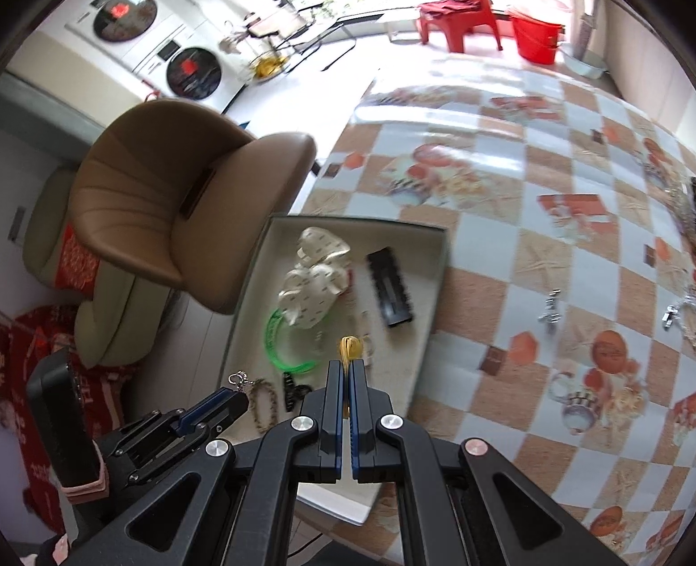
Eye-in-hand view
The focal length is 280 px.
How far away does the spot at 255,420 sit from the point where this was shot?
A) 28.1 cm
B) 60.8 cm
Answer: A
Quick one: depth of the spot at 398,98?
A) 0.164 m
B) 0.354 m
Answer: B
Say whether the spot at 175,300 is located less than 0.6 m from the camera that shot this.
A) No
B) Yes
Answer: A
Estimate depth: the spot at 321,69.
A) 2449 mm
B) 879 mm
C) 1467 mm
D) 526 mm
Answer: C
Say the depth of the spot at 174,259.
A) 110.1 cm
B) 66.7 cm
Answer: B
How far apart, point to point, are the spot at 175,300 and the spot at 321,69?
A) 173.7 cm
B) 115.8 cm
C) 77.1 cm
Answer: A
